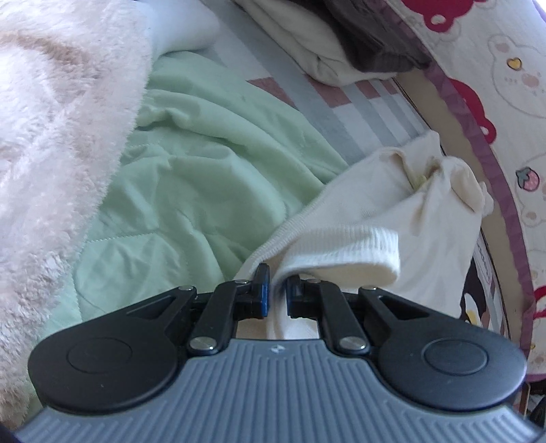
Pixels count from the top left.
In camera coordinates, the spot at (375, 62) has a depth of 282 mm.
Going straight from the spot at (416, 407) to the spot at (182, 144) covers 208 mm.
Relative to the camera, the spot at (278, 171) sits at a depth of 218 mm.
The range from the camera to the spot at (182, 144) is 187 mm.
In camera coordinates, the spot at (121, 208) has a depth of 151 mm.
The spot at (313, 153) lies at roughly 259 mm from the camera.
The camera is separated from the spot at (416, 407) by 38 mm.
